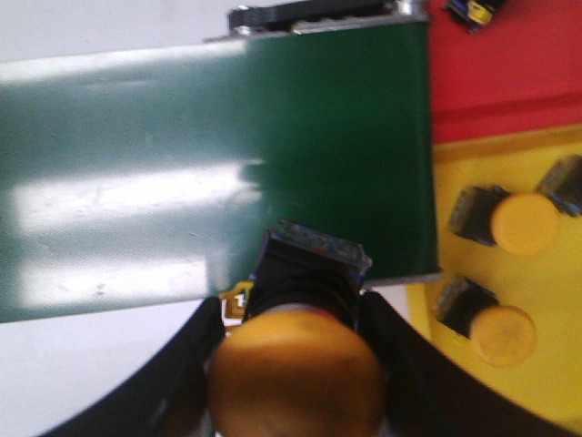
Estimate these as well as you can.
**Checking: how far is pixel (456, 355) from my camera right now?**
It's about 0.341 meters away.

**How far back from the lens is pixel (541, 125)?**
About 0.297 meters.

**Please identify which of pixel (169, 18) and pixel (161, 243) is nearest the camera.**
pixel (161, 243)

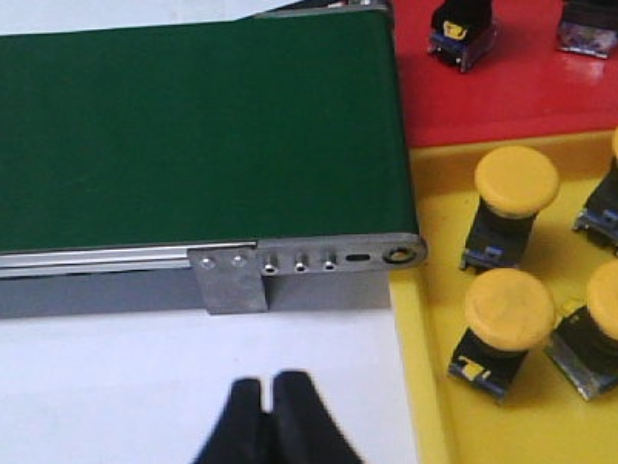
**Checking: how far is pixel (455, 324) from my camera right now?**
It's about 0.406 meters away.

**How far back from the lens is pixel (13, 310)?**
About 0.424 meters.

